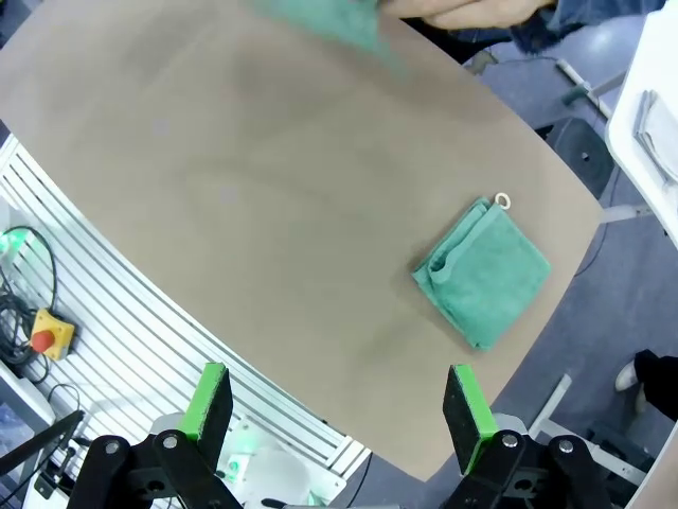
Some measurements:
How far off is the spot at (210, 279) from whoever took this picture, in centimetres?
Answer:
52.7cm
I'm trying to figure out if the spot at (598, 278) or the spot at (382, 72) is closer to the camera. Which?
Answer:
the spot at (382, 72)
Are the camera and the folded towel at (482, 278) separated by more than 100cm? (Y/N)
Answer:
N
From this vantage point, how far off is the spot at (112, 286), in centimetres?
Answer:
63.5cm
How much distance separates the camera from the spot at (231, 363), in centimetres?
Answer:
65.8cm
